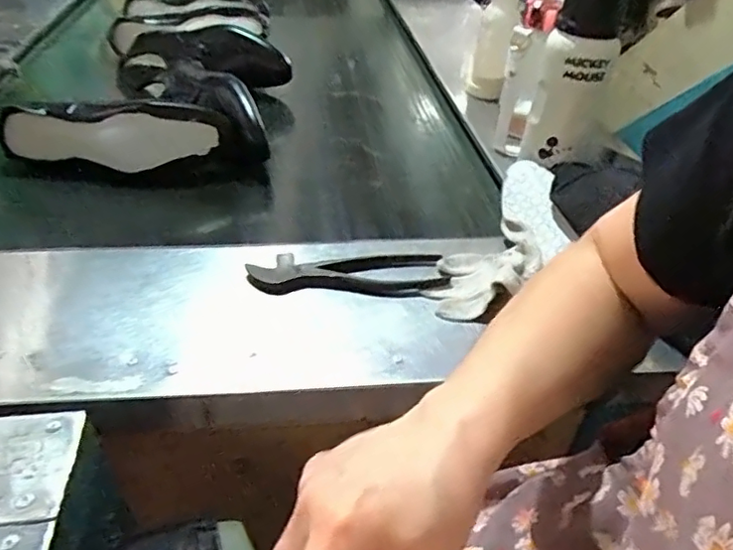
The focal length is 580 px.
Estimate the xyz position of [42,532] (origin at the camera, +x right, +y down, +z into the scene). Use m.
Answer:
(-0.190, 0.151, 0.336)

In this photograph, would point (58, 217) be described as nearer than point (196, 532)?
No

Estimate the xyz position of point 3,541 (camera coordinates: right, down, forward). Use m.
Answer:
(-0.211, 0.155, 0.333)

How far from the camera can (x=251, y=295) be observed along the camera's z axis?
55.6 cm

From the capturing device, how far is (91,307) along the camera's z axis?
0.53m

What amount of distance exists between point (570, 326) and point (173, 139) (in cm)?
58.5

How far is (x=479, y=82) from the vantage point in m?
0.96

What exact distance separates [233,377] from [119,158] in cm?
42.2

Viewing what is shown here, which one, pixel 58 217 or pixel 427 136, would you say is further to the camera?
pixel 427 136

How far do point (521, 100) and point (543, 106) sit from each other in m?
0.08

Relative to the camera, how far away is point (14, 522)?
1.115 ft

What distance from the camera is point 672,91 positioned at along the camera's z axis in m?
0.91

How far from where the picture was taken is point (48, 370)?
465 millimetres

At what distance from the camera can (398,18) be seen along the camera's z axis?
140.9cm

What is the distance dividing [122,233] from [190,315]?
350mm

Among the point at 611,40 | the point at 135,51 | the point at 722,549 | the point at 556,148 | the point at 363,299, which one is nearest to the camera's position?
the point at 722,549

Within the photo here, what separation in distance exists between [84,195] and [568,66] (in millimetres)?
621

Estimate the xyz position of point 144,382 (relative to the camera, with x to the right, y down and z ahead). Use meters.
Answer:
(-0.178, 0.086, 0.461)

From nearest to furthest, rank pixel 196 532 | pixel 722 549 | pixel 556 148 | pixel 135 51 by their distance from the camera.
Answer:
1. pixel 722 549
2. pixel 196 532
3. pixel 556 148
4. pixel 135 51

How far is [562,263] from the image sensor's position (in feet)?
1.28

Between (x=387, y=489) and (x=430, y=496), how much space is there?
0.78 inches

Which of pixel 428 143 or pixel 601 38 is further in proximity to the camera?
pixel 428 143

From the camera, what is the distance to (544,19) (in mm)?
710
